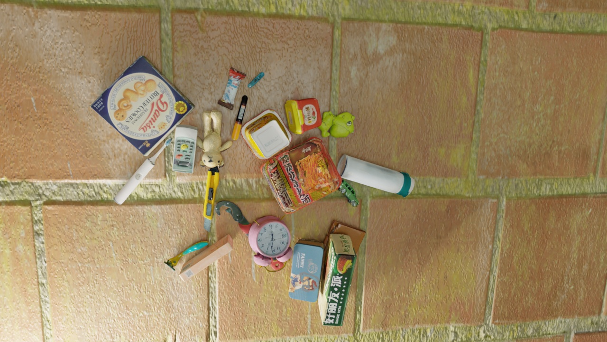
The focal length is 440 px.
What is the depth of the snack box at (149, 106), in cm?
111.0
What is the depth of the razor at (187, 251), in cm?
121.1
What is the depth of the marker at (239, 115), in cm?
116.3
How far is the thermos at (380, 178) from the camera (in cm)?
124.4
